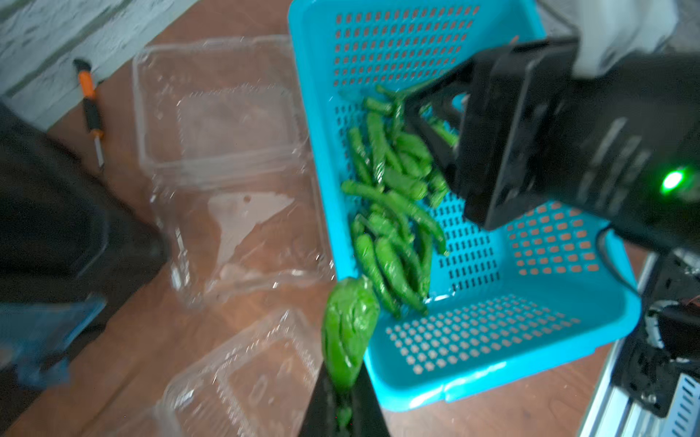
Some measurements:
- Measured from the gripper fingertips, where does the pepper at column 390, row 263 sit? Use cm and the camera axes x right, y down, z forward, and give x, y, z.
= (4.6, -0.9, 16.5)
